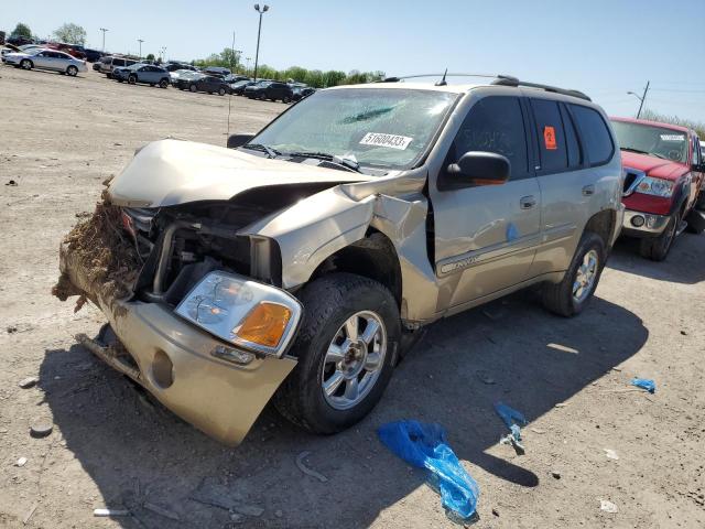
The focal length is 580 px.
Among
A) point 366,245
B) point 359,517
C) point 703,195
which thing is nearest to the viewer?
point 359,517

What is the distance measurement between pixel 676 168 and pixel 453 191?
256 inches

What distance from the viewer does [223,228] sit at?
2.77 metres

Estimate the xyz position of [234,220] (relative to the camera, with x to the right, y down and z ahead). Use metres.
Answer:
(-0.58, -0.21, 2.85)

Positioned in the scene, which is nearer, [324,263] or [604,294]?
[324,263]

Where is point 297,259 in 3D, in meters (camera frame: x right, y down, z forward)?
(-0.24, -0.02, 2.57)

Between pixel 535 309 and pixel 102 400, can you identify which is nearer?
pixel 102 400

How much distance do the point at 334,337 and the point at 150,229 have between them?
1.09 m

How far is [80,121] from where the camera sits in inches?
581

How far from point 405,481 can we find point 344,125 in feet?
7.50

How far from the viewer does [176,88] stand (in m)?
44.1

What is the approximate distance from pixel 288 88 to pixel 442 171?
144 feet

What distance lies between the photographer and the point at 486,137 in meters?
3.84

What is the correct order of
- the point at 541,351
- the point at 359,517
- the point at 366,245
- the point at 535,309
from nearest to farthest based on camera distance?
the point at 359,517, the point at 366,245, the point at 541,351, the point at 535,309

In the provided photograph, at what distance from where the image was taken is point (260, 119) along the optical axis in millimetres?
25344

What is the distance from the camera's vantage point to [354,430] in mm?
3162

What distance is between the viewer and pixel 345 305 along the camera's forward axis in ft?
9.27

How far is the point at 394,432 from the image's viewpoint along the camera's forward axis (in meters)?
3.11

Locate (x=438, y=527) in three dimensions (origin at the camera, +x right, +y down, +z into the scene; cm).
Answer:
(38, 115, 254)

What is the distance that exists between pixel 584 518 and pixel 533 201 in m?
2.17

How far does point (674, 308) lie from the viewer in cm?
631

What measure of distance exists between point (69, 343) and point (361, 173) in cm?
213
